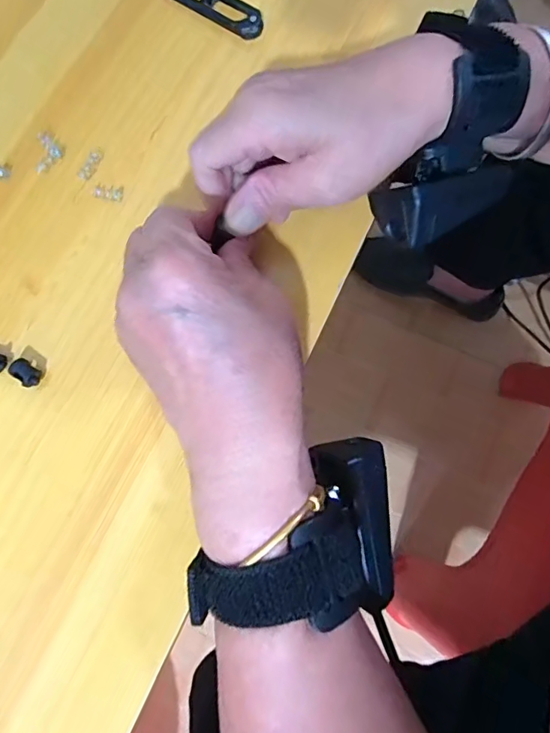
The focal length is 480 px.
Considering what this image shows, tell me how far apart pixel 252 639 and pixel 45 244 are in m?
0.20

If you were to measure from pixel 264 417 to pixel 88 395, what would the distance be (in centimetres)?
10.7

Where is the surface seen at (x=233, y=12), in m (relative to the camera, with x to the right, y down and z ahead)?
(-0.025, -0.215, 0.263)

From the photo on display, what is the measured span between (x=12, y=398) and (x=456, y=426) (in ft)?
2.02

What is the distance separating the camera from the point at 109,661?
21.1 cm

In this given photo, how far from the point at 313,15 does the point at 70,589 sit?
32.1 cm

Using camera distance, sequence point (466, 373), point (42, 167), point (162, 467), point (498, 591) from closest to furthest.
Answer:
point (162, 467) → point (42, 167) → point (498, 591) → point (466, 373)

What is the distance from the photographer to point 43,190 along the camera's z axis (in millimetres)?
250

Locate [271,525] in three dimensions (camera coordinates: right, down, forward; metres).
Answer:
(-0.001, 0.052, 0.172)

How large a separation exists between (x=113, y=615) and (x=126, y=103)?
0.26 meters

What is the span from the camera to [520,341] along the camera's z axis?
0.69 meters

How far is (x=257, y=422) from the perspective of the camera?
17.2 cm

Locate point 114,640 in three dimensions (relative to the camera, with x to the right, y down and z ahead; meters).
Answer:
(-0.065, 0.109, 0.213)

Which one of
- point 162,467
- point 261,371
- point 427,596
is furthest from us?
point 427,596

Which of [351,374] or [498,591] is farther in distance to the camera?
[351,374]

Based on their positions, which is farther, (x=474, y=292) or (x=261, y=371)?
(x=474, y=292)

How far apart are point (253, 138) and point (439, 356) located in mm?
604

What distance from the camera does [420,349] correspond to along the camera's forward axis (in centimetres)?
72.9

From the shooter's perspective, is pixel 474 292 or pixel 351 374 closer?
pixel 474 292

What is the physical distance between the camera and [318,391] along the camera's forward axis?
72.1cm

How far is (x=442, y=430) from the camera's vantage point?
0.71 metres

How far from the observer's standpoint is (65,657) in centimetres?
21.4

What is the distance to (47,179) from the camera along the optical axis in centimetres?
25.1
